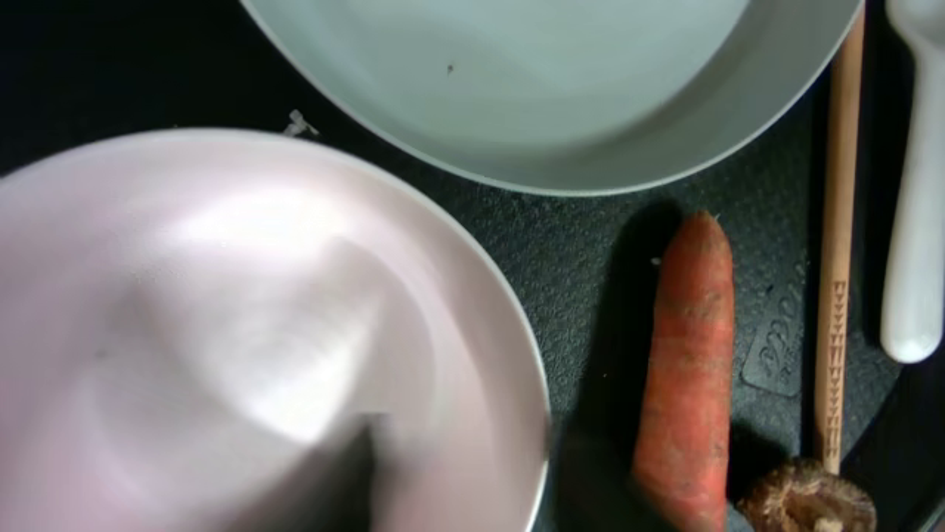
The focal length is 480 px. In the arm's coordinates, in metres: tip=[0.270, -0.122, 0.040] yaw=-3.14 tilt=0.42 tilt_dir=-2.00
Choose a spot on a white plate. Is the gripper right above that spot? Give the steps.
White plate: pixel (251, 296)
Where the gripper would land: (454, 402)
Gap right in the image ≈ -0.048 m
Gap up in the image ≈ 0.025 m
Image right, in the arm's axes = (cos(yaw), sin(yaw)) = (cos(-3.14), sin(-3.14)) = (-1.000, -0.002)
Image up, in the arm's axes = (-sin(yaw), cos(yaw)) = (0.002, -1.000)
Move = gap right × image right + gap up × image up = -0.048 × (-1.000, -0.002) + 0.025 × (0.002, -1.000) = (0.048, -0.025) m
New position = tip + move = (0.270, -0.122) + (0.048, -0.025) = (0.318, -0.147) m
Length of the move = √(0.048² + (-0.025)²) = 0.054 m
Lined up (within 0.02 m)? 0.054 ≥ 0.02, so no
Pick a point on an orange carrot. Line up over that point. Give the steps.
Orange carrot: pixel (681, 455)
Where the gripper would land: (454, 402)
Gap right in the image ≈ 0.067 m
Gap up in the image ≈ -0.022 m
Image right, in the arm's axes = (cos(yaw), sin(yaw)) = (cos(-3.14), sin(-3.14)) = (-1.000, -0.002)
Image up, in the arm's axes = (-sin(yaw), cos(yaw)) = (0.002, -1.000)
Move = gap right × image right + gap up × image up = 0.067 × (-1.000, -0.002) + (-0.022) × (0.002, -1.000) = (-0.067, 0.022) m
New position = tip + move = (0.270, -0.122) + (-0.067, 0.022) = (0.203, -0.100) m
Length of the move = √((-0.067)² + 0.022²) = 0.071 m
Already lined up (within 0.02 m)? 0.071 ≥ 0.02, so no
